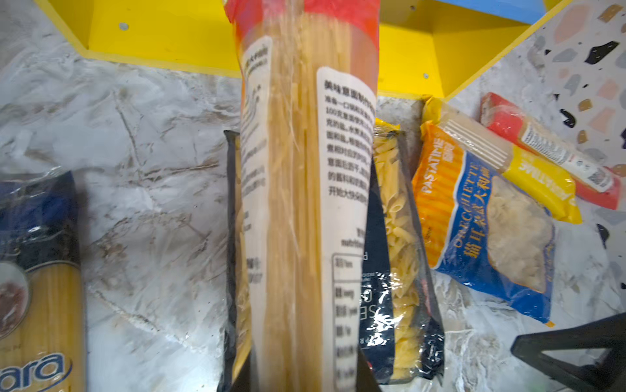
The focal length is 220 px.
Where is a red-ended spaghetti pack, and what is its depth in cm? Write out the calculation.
Position in the image: (305, 170)
Edges: (242, 195), (368, 195)
Apparent span = 368 - 242 = 126 px
Actual span ~ 4.2 cm
Distance from the camera = focal length * actual span / apparent span = 220 * 4.2 / 126 = 7.3 cm
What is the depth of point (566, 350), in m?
0.142
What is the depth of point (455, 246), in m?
0.274
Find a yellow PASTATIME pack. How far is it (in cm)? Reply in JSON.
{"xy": [538, 177], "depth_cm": 34.1}
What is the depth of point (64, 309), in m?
0.191
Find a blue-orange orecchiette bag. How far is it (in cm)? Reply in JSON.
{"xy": [491, 231], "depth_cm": 28.5}
